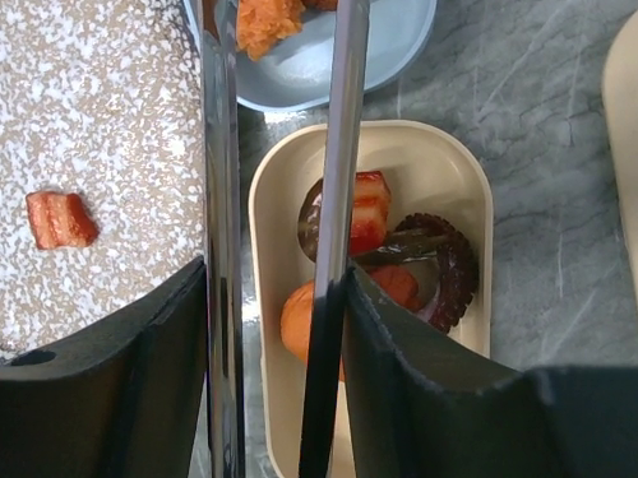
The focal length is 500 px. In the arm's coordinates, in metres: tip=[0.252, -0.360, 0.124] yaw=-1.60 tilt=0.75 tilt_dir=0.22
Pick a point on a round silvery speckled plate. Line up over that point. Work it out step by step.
Round silvery speckled plate: pixel (45, 72)
Going straight down, the gripper lands at: (277, 269)
Error right in the image: about -0.165 m
Error up in the image: about 0.071 m
Image right, in the arm's axes = (cos(yaw), sin(yaw)) = (cos(-1.60), sin(-1.60)) = (-0.029, -1.000)
Image up, in the arm's axes = (-sin(yaw), cos(yaw)) = (1.000, -0.029)
Move = error right * image right + error up * image up = -0.165 * (-0.029, -1.000) + 0.071 * (1.000, -0.029) = (0.076, 0.163) m
Goal = tip + move = (0.252, -0.360) + (0.076, 0.163) = (0.328, -0.197) m
Length of the move = sqrt(0.076^2 + 0.163^2) = 0.180 m
Lined up before moving (within 0.02 m)? 0.180 >= 0.02, so no
